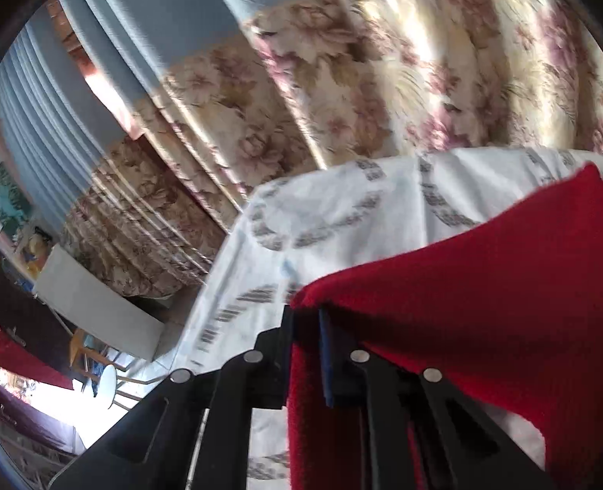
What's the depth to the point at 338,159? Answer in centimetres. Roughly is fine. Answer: 44 centimetres
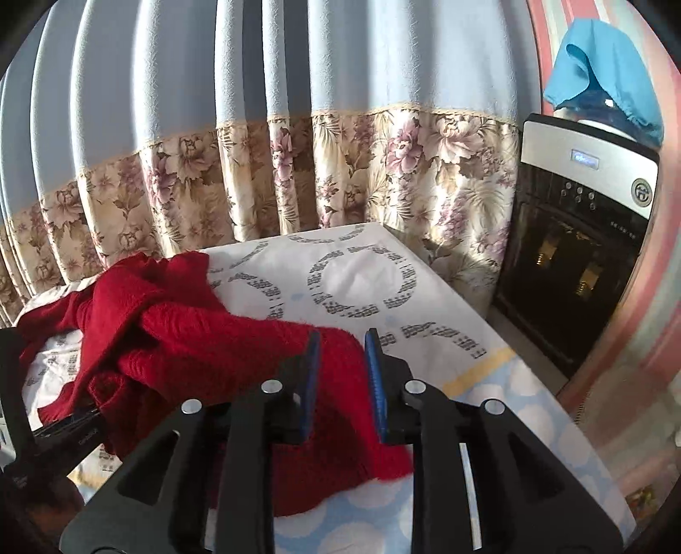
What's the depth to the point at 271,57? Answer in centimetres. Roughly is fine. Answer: 41 centimetres
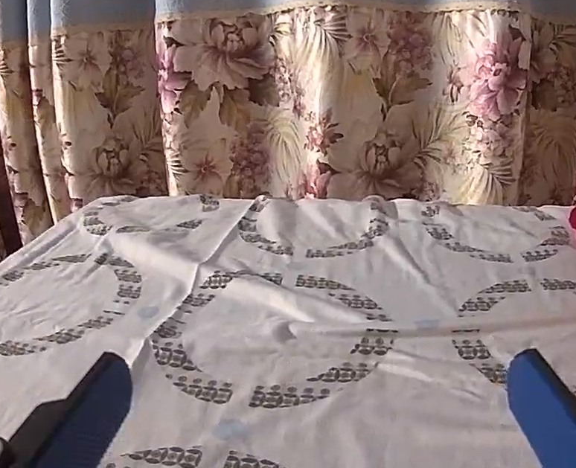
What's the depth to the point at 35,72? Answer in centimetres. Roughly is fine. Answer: 68 centimetres
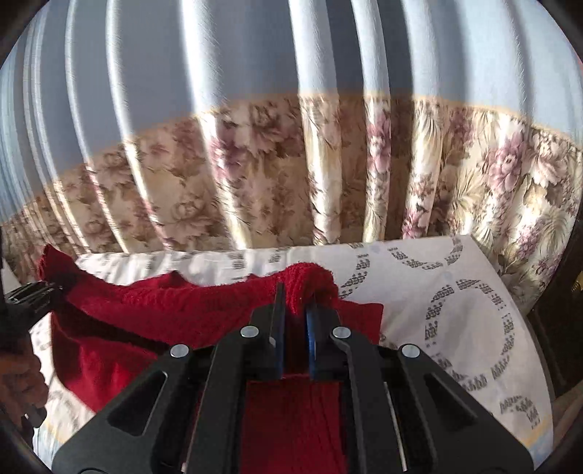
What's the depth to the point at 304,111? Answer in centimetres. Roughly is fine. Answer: 36 centimetres
